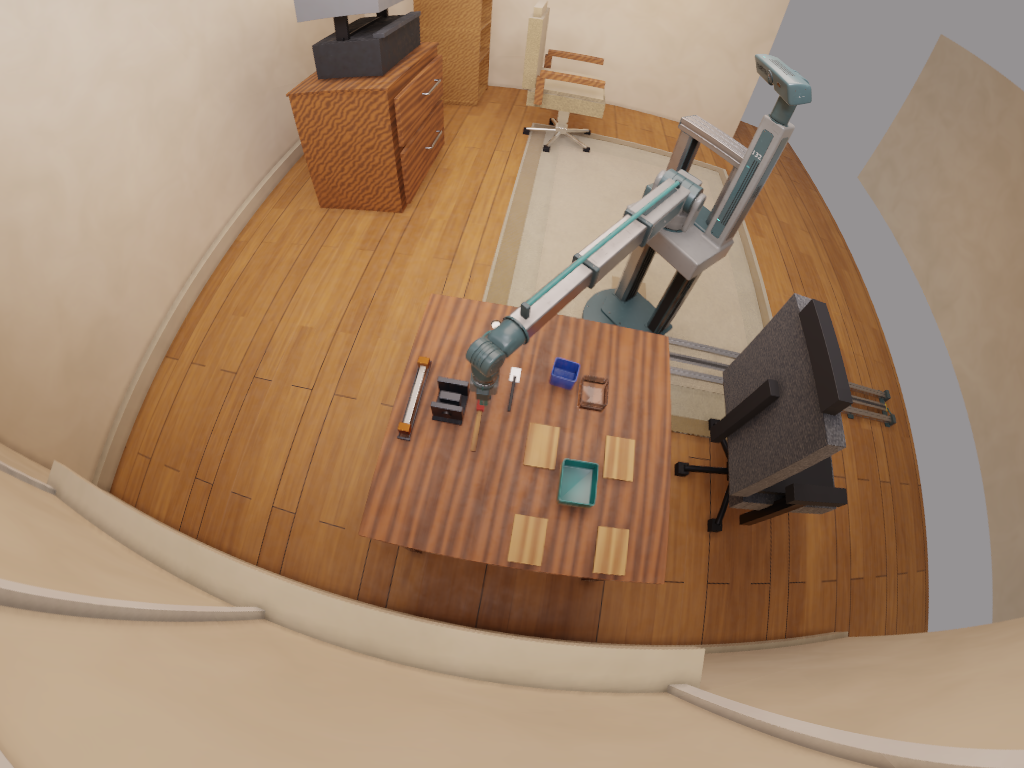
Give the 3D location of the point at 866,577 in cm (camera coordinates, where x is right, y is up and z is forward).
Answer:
(210.3, -114.8, 165.2)

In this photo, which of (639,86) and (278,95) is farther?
(639,86)

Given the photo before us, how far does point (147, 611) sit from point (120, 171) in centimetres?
232.5

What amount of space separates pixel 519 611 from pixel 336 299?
6.292 feet

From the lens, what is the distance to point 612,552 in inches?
40.89

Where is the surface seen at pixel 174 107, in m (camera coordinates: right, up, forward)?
(-1.998, 1.637, 1.500)

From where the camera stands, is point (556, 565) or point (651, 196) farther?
point (651, 196)

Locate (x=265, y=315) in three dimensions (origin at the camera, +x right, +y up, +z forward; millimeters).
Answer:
(-1474, 410, 2177)

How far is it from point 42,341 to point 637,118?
5.13m

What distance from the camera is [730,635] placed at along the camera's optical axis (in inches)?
60.70

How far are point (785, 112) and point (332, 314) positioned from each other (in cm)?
230.1

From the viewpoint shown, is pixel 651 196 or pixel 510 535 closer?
pixel 510 535

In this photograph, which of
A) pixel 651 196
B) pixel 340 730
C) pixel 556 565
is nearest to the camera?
pixel 340 730

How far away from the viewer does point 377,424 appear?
1.93 meters

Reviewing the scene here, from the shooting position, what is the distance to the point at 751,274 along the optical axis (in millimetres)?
2616

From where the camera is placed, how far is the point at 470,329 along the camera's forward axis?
4.428ft

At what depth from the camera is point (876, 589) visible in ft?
5.29

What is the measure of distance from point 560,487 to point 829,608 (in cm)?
193.5

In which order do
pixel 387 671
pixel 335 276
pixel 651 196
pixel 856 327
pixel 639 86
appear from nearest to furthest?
1. pixel 387 671
2. pixel 651 196
3. pixel 335 276
4. pixel 856 327
5. pixel 639 86

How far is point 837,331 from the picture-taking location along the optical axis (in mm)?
2496

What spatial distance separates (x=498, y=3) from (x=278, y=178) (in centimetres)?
272.5

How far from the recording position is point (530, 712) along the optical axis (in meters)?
0.56

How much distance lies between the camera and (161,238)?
1.80 meters
